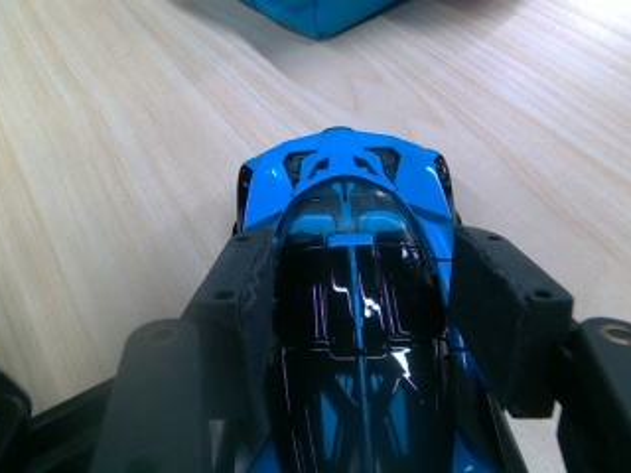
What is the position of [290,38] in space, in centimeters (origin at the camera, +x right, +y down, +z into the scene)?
(-1.3, -10.2, 22.0)

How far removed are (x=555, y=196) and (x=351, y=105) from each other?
9.0 cm

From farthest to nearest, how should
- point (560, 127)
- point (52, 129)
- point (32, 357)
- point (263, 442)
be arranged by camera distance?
point (52, 129) → point (560, 127) → point (32, 357) → point (263, 442)

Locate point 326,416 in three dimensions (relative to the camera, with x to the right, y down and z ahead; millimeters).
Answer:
(2, 32, 76)

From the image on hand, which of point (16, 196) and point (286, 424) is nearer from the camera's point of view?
point (286, 424)

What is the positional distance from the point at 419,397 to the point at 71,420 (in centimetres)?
5.5

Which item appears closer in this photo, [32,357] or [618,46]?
[32,357]

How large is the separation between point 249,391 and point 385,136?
0.330ft

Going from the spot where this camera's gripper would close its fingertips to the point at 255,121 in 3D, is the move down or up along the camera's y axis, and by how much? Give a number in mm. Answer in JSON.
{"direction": "up", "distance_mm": 56}

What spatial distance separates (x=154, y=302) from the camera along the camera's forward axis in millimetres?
141

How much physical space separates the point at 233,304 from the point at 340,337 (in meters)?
0.024

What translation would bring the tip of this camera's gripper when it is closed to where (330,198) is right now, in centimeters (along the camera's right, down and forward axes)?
(-0.8, -1.7, 0.3)

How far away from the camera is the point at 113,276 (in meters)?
0.148

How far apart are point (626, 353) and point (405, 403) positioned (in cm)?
3.5

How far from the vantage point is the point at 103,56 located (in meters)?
0.223

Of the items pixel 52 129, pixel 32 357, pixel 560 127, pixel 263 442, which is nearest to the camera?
pixel 263 442

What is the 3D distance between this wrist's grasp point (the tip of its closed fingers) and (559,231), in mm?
79

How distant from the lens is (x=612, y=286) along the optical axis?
0.433ft

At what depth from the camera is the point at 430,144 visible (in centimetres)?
17.1

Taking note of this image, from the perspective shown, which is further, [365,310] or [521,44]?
[521,44]

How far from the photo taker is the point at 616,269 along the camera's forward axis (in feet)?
0.443

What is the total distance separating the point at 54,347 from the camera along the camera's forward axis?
13.5cm

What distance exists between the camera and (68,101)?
204 millimetres

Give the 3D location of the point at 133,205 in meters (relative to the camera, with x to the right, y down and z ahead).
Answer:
(-0.069, -0.012, 0.165)

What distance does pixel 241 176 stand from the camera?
0.130 m

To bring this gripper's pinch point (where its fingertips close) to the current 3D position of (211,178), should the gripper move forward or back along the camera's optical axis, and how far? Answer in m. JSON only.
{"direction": "forward", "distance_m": 0.058}

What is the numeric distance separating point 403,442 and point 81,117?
19.5 centimetres
